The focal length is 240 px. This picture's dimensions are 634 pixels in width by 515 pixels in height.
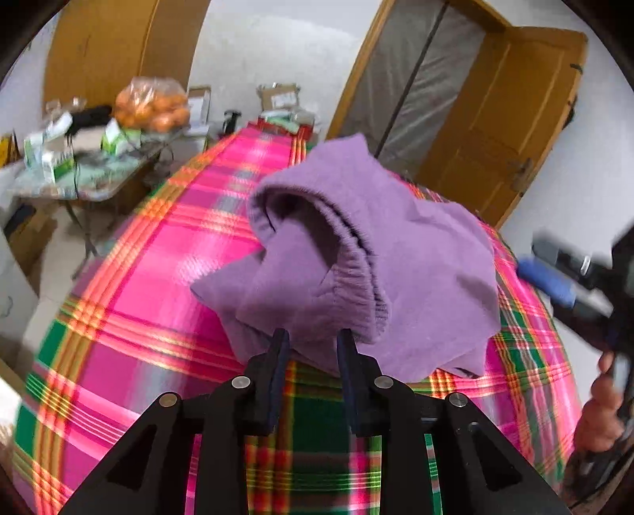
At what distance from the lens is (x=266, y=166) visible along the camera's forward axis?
0.339 m

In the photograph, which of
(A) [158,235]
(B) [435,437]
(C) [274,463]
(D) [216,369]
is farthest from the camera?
(A) [158,235]

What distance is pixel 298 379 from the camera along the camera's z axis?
5.88 inches

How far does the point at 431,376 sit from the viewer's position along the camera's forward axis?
177 millimetres

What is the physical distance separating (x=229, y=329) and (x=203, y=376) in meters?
0.036

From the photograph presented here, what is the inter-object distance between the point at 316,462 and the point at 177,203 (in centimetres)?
26.3

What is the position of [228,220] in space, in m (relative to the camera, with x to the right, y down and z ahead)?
(-0.088, -0.052, 0.230)

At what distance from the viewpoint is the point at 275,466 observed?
0.347 feet

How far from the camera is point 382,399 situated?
6.8 cm

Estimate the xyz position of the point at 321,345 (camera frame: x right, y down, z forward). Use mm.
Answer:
(3, 44, 143)

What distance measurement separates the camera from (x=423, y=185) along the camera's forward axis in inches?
65.25

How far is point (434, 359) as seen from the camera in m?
0.165

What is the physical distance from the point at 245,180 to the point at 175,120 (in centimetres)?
66.8

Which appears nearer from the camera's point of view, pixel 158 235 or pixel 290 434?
pixel 290 434

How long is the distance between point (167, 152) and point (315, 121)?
0.841m

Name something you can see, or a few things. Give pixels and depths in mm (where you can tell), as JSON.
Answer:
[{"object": "folding table", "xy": [90, 185]}, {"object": "wooden door", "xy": [499, 119], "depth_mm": 860}, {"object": "purple fleece garment", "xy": [396, 254]}]

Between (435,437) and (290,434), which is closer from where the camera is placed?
(435,437)

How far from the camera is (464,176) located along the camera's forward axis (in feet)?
3.878
